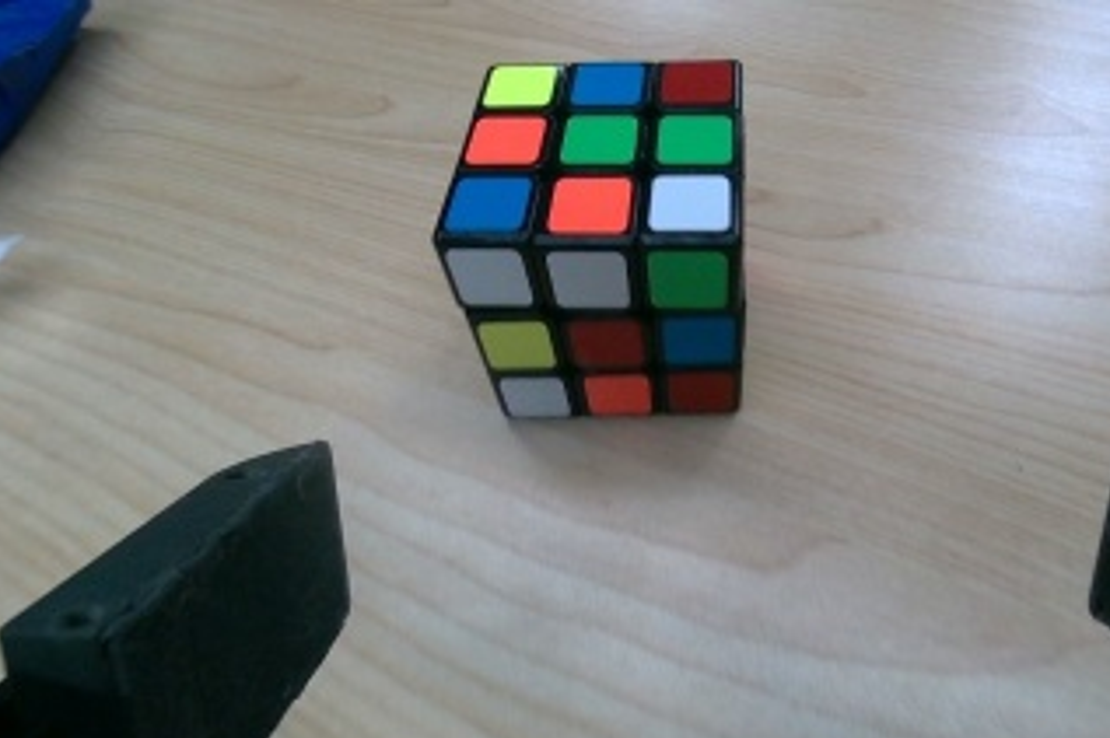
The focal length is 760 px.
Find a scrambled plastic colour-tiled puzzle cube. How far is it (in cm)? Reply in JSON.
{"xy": [590, 222], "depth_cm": 14.1}
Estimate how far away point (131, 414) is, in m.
0.19
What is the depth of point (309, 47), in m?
0.28
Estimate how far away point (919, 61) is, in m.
0.25
